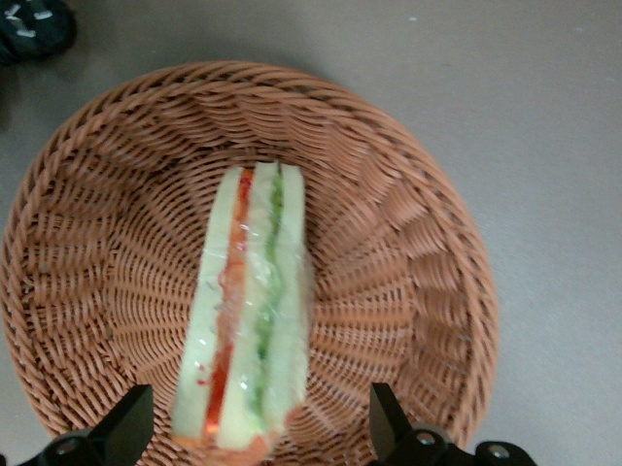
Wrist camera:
I need to know which of the spot at pixel (27, 318) and the sandwich at pixel (250, 310) is farther from the camera.

The spot at pixel (27, 318) sits farther back.

Range to the spot at pixel (442, 183)?

The spot at pixel (442, 183) sits about 0.182 metres away.

Give me the range from the camera to the spot at pixel (224, 132).

I'd estimate 0.224 metres.

From the spot at pixel (224, 132), how far is the sandwich at pixel (250, 310)?

Estimated: 0.114 metres.

Quick one: the spot at pixel (323, 313) nearer the lens than the spot at pixel (466, 352)?

no

distance the spot at pixel (466, 352) and the spot at pixel (27, 318)

Close to 0.265 metres.

Along the viewing direction, how far away is the spot at pixel (314, 17)?

Roughly 0.225 metres.

